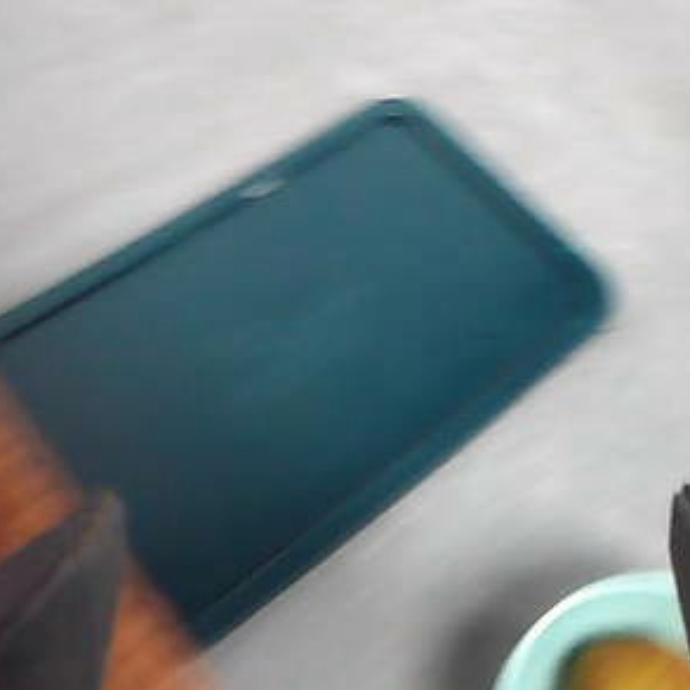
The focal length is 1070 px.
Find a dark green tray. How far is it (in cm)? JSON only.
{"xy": [281, 356], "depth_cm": 46.4}
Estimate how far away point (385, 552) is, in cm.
42.6
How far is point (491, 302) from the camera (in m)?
0.49
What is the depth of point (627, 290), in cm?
51.2
